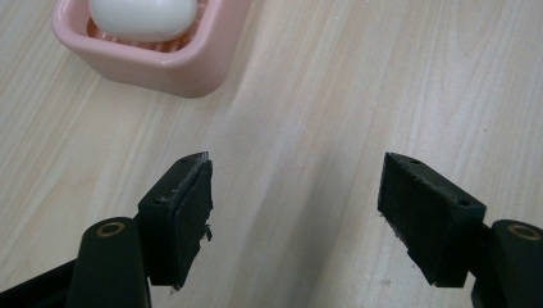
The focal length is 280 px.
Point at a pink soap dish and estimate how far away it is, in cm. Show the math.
Position in the image: (179, 67)
Opposite edges: (71, 48), (235, 48)
Span in the image = 235 - 71 = 164 px
Real span ≈ 8.1 cm
Distance from the camera = focal length · real span / span in the image = 280 · 8.1 / 164 = 13.8 cm
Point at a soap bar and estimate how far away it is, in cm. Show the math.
Position in the image: (140, 21)
Opposite edges: (94, 21), (192, 21)
Span in the image = 192 - 94 = 98 px
Real span ≈ 4.6 cm
Distance from the camera = focal length · real span / span in the image = 280 · 4.6 / 98 = 13.1 cm
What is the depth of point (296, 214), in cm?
14.2
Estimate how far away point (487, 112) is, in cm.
14.5
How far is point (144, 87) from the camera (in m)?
0.16
